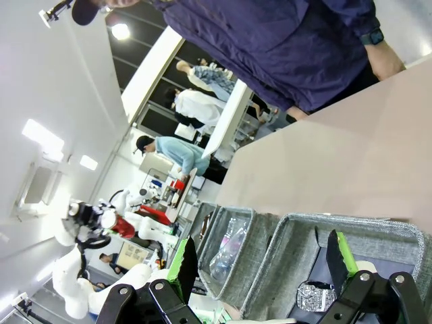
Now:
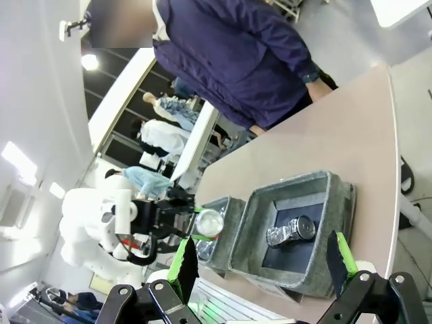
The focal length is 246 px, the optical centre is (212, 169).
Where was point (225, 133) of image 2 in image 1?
[264, 104]
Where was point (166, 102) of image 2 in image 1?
[201, 70]
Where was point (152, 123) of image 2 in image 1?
[186, 93]
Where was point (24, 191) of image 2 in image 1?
[50, 167]
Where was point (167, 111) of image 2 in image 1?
[202, 80]
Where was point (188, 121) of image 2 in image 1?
[224, 91]
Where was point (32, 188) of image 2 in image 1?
[59, 163]
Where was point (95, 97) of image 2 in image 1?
[130, 66]
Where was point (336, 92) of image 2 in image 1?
[416, 70]
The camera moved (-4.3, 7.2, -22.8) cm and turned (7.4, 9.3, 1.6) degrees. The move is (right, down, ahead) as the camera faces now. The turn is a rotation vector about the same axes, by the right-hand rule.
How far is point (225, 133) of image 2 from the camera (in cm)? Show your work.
Same point in image 1: (264, 104)
Lens distortion: small
With the camera's turn undone = (264, 104) rotated by (-7.4, -9.3, -1.6) degrees = (221, 137)
Parallax in x = 221 - 225 = -4 px, too small to triangulate
Estimated depth ≈ 381.3 cm
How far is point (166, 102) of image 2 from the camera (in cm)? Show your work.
Same point in image 1: (201, 70)
Lens distortion: too large to triangulate
Estimated depth ≈ 367.2 cm
